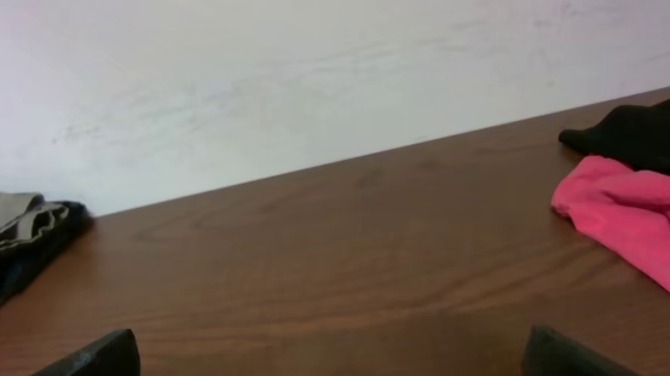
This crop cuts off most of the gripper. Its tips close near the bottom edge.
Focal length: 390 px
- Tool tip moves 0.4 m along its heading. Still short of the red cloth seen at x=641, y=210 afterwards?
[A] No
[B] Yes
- [A]
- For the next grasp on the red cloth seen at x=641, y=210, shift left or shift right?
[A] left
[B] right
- [B]
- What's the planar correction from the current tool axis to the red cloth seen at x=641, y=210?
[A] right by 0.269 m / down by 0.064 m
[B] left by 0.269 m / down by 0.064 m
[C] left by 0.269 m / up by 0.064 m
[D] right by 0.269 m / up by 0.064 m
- [A]
